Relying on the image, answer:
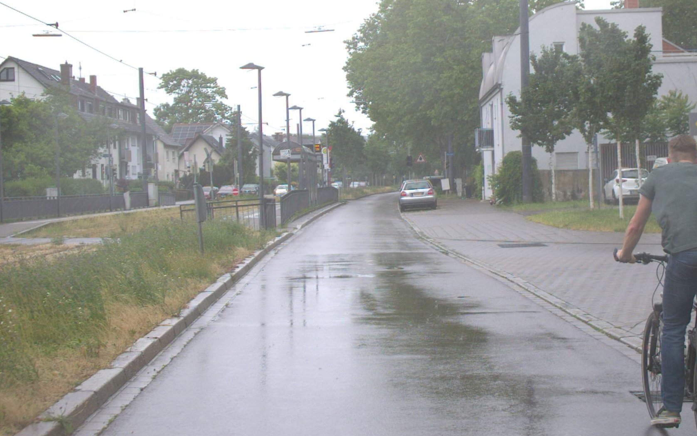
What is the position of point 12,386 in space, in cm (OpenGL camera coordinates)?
(-221, -110, -941)

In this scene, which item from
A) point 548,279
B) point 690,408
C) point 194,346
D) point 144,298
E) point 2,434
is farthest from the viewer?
point 548,279

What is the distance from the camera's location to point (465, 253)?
2868 cm

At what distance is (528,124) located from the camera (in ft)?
194

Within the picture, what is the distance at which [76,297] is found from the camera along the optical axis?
42.3ft

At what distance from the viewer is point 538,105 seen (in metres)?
58.8

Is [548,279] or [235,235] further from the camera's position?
[235,235]

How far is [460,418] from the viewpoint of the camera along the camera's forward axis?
9062 mm

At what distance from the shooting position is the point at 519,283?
1993cm

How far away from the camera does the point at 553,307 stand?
16.3 m

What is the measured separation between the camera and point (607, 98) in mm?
39877

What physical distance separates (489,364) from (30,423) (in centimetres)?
453

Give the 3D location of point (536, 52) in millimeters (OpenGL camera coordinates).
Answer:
(8772, 7674, -66513)

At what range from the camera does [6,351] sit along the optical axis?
31.6 feet

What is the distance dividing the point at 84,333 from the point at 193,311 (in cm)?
246

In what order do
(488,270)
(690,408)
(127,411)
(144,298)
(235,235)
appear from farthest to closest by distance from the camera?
(235,235)
(488,270)
(144,298)
(127,411)
(690,408)

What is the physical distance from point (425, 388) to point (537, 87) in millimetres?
48995

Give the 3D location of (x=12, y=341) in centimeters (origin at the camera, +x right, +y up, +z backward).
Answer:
(-236, -86, -1006)

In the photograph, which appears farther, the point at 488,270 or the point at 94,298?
the point at 488,270

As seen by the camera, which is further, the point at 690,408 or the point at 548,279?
the point at 548,279

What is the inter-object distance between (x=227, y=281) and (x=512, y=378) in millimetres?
9316

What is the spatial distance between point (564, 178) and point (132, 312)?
46155 mm

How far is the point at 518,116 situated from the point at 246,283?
47.0 metres
